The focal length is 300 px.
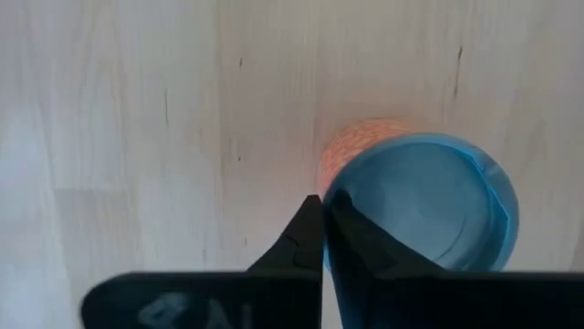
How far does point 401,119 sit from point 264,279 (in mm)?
109

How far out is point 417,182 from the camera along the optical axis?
11.5 cm

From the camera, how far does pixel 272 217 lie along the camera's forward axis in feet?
0.46

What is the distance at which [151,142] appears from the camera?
5.18 inches

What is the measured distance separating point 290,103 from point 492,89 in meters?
0.08

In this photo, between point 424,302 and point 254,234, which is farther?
point 254,234

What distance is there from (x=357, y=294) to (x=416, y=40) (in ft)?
0.32

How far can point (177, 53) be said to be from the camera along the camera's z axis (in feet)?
0.40

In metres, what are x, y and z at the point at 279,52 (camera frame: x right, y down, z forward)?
(-0.005, -0.045, 0.119)

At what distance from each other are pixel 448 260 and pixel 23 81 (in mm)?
197

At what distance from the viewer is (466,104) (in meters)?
0.12

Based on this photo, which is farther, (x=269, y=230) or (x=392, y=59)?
(x=269, y=230)

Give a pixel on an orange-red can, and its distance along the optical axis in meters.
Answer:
(416,207), 0.117 meters

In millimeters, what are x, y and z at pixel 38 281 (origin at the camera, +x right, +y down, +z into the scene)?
(-136, 63, 155)

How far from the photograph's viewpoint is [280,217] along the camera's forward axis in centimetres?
13.9

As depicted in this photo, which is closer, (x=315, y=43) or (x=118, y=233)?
(x=315, y=43)

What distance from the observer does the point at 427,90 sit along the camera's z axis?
121mm

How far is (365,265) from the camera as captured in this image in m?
0.06
